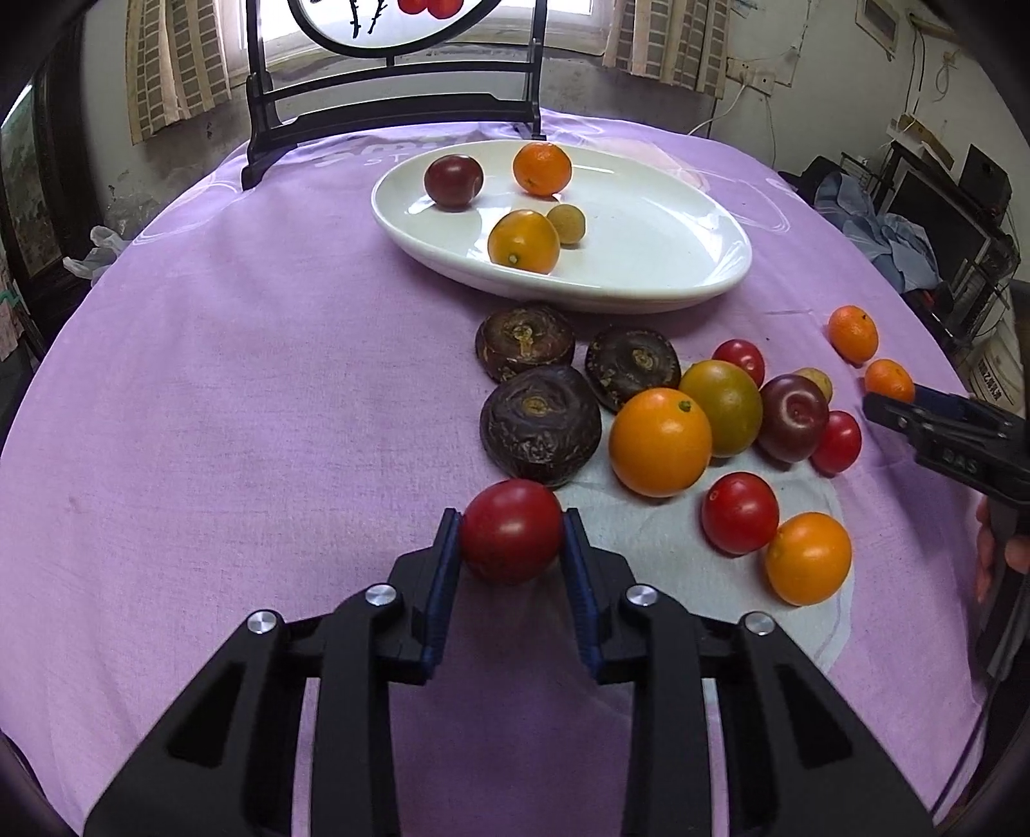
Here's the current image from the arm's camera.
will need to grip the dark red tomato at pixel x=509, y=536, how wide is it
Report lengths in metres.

0.029 m

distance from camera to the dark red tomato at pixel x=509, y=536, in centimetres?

10.4 cm

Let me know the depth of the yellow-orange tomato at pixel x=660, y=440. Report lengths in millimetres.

118 mm

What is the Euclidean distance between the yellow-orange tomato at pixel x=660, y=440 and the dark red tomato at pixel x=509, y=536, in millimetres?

55 mm

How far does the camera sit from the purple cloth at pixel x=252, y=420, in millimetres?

147 mm

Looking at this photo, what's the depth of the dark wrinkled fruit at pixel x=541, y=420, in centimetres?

13.3 cm

